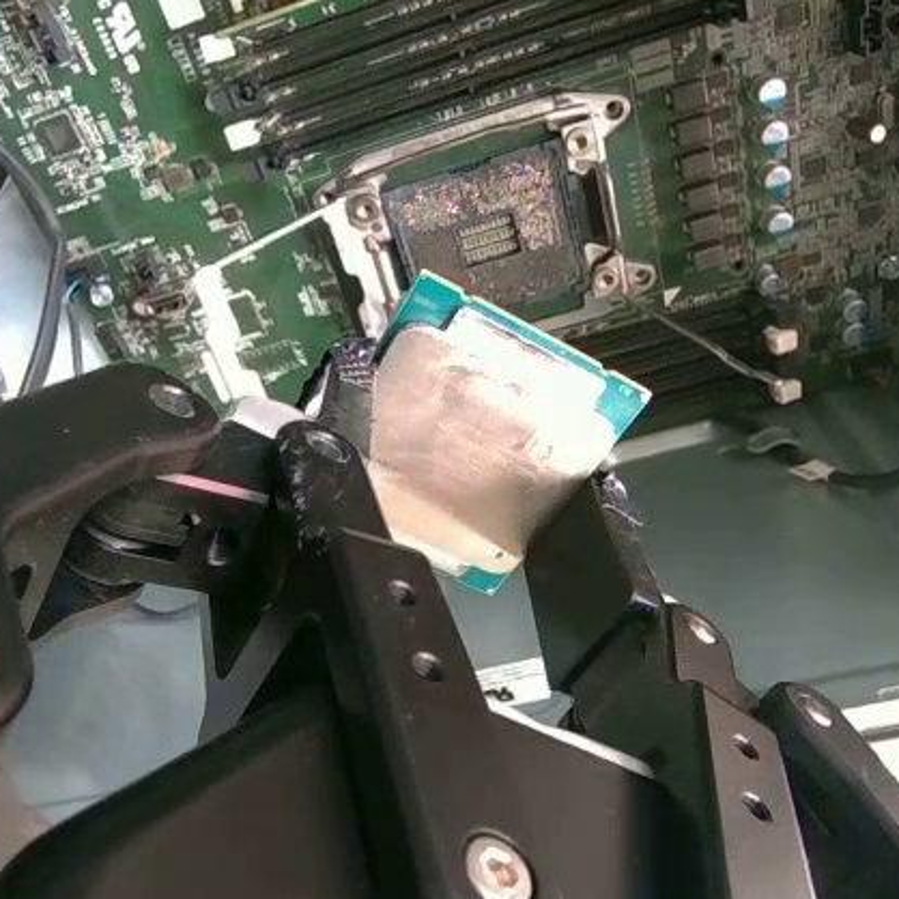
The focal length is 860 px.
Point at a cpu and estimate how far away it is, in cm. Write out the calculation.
Pixel: (491, 446)
Endpoints: (373, 386), (567, 492)
Size in pixels = sqrt((567 - 373)^2 + (492 - 386)^2) = 221 px
Actual size: about 3.8 cm
Depth = focal length * actual size / size in pixels = 860 * 3.8 / 221 = 14.8 cm
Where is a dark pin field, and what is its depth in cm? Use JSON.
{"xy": [500, 209], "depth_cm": 27.7}
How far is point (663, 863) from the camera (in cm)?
8.0
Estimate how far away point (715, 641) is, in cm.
11.6
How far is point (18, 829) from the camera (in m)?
0.062
